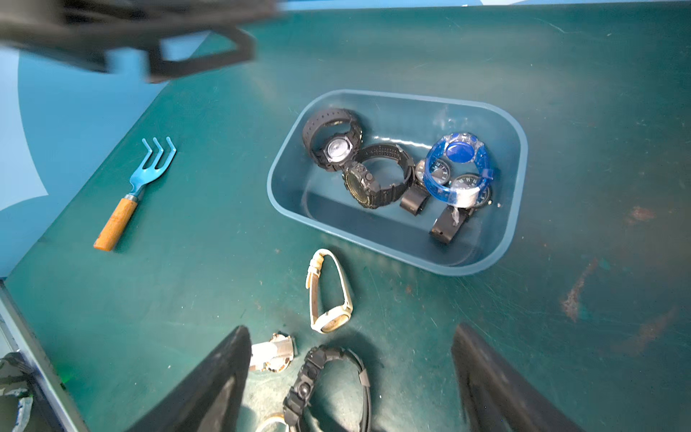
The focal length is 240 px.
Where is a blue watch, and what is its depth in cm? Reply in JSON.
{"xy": [464, 149], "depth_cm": 26.6}
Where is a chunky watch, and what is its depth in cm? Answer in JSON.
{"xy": [414, 200], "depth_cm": 26.7}
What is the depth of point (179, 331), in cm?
30.3
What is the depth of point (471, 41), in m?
0.377
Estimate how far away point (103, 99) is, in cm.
50.2
